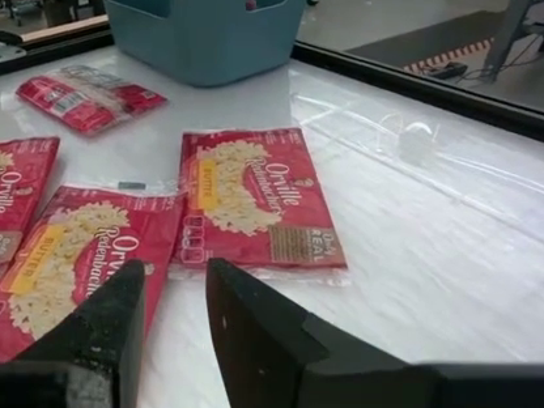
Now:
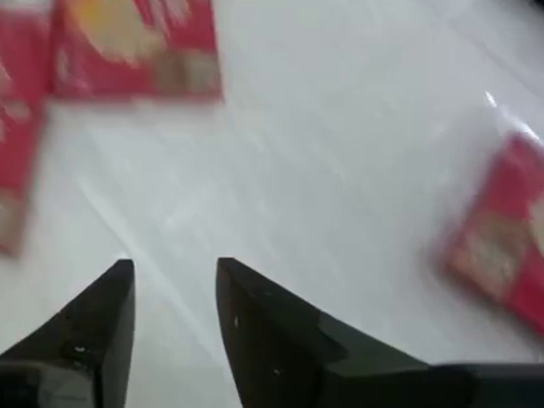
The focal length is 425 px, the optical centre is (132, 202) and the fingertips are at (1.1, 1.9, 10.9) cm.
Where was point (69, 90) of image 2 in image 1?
[192, 257]
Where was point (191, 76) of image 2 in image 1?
[311, 247]
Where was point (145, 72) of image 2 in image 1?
[264, 244]
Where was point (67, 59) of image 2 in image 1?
[190, 234]
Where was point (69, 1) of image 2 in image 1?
[192, 194]
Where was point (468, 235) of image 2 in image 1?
out of view
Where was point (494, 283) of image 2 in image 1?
out of view
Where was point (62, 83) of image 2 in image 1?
[185, 251]
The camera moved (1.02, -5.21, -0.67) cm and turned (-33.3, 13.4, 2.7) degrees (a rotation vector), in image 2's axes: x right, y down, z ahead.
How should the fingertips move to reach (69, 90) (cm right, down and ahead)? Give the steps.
In image 1: (192, 257)
Lens distortion: small
Without the rotation = (192, 257) rotated by (33.3, -13.4, -2.7) degrees = (86, -6)
Shift in y = -6 - 90 = -96 px
Pixels from centre = -6 - 202 = -208 px
Depth = (focal length × move down - pixels from centre × move ahead) / shift = (425 × (-5.21) - (-208) × (-0.67)) / (-96) = (-2214.25 - 139.36) / (-96) = -2353.61 / (-96) = 24.5 cm
Right of the camera = (x - centre x) × depth / focal length = (69 - 132) × 24.5 / 425 = -3.6 cm
Down from the camera = (y - centre y) × depth / focal length = (90 - 202) × 24.5 / 425 = -6.5 cm
From the fingertips = (right, down, depth) - fingertips = (-3.6, -6.5, 24.5) - (1.1, 1.9, 10.9) = (-4.7, -8.4, 13.6) cm
Between the fingers? no
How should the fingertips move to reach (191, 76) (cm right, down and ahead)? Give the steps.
In image 1: (311, 247)
Lens distortion: small
Without the rotation = (311, 247) rotated by (33.3, -13.4, -2.7) degrees = (210, -19)
Shift in y = -19 - 76 = -95 px
Pixels from centre = -19 - 202 = -221 px
Depth = (focal length × move down - pixels from centre × move ahead) / shift = (425 × (-5.21) - (-221) × (-0.67)) / (-95) = (-2214.25 - 148.07) / (-95) = -2362.32 / (-95) = 24.9 cm
Right of the camera = (x - centre x) × depth / focal length = (191 - 132) × 24.9 / 425 = 3.5 cm
Down from the camera = (y - centre y) × depth / focal length = (76 - 202) × 24.9 / 425 = -7.4 cm
From the fingertips = (right, down, depth) - fingertips = (3.5, -7.4, 24.9) - (1.1, 1.9, 10.9) = (2.4, -9.3, 14.0) cm
Between the fingers? no
